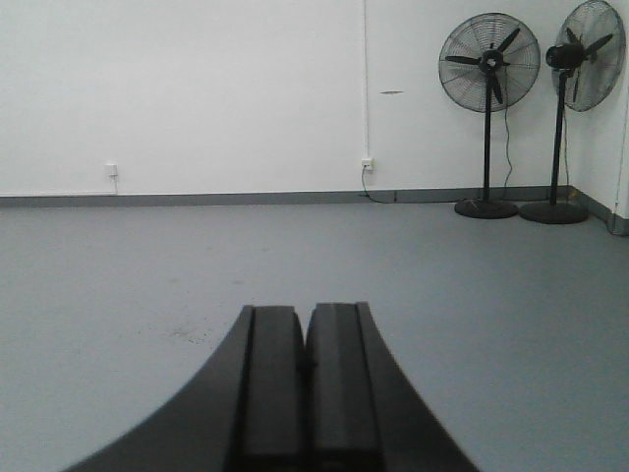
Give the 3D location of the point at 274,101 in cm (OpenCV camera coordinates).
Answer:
(-20.6, -82.2, 347.9)

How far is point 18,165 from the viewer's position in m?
4.079

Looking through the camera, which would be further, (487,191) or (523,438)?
(487,191)

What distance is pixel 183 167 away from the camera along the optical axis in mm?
3773

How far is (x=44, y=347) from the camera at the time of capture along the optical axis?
1936mm

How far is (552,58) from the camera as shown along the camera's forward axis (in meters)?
2.758

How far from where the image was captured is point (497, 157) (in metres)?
3.275

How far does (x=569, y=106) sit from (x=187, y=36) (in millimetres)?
2543

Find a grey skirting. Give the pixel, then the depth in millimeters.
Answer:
(198, 200), 3816 millimeters

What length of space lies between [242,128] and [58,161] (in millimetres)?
1604

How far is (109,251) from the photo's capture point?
2976mm

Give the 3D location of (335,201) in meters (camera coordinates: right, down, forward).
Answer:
(0.240, -0.114, 3.609)

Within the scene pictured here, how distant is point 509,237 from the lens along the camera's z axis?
2.696m

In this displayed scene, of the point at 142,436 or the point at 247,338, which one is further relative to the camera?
the point at 247,338

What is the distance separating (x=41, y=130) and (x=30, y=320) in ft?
7.431

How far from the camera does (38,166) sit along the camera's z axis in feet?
13.249

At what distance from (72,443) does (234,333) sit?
155.5cm
